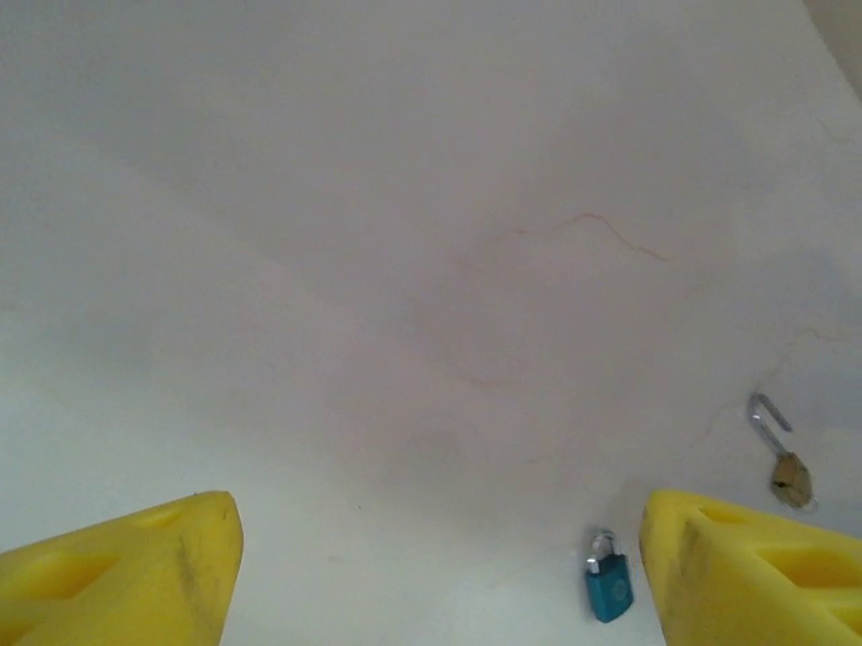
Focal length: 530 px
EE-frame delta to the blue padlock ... right by 8.4 cm, down by 15.4 cm, forward by 10.7 cm
